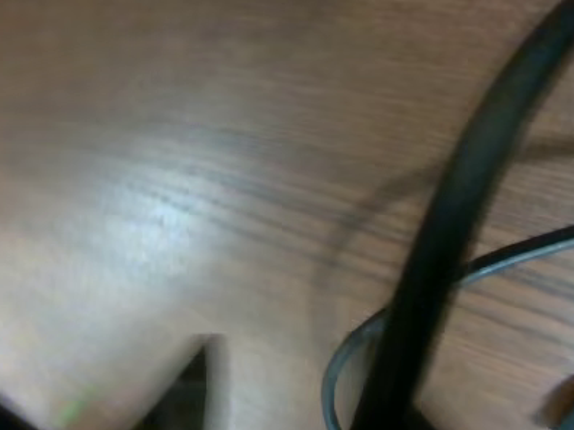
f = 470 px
[INFO] far object the spot at (288, 96) vs the spot at (109, 209): The spot at (109, 209)
[INFO] the spot at (58, 207) camera distance: 28 centimeters
[INFO] deeper object, the spot at (427, 80) vs the spot at (211, 144): The spot at (211, 144)
[INFO] the spot at (271, 22) observed depth: 16 centimeters
[INFO] viewer distance to the spot at (400, 26): 14 centimeters
